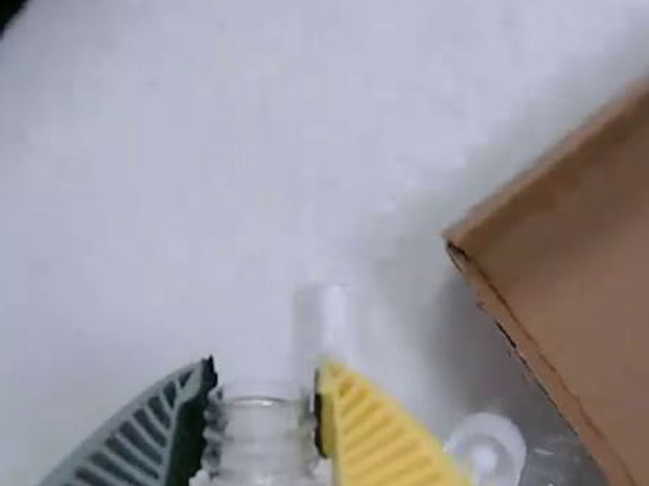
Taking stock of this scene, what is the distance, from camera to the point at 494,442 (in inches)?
8.97

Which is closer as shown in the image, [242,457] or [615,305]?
[242,457]

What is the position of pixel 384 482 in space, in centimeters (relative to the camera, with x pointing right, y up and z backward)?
(0.9, -3.7, -9.9)

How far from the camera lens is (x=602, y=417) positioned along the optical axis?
8.47 inches

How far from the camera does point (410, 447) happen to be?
0.106m

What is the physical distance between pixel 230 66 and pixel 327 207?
0.233ft

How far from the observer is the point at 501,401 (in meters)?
0.228

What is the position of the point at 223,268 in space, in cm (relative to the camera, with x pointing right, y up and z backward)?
(-4.1, -1.0, -26.4)

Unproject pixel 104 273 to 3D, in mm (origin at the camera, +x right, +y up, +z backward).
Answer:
(-98, -14, -284)

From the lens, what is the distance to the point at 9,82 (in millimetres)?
305

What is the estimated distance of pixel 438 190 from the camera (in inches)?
9.35

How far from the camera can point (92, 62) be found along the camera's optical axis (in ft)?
0.946

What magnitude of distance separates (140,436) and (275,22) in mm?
195

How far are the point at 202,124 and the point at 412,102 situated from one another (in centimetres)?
8.7

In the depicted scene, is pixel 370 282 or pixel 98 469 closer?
pixel 98 469

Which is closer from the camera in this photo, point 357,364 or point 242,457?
point 242,457

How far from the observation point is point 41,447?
291mm

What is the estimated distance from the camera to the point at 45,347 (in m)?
0.293

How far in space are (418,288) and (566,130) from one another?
0.072m

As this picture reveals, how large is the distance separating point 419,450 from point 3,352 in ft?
0.853

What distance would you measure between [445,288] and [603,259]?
5.1 centimetres
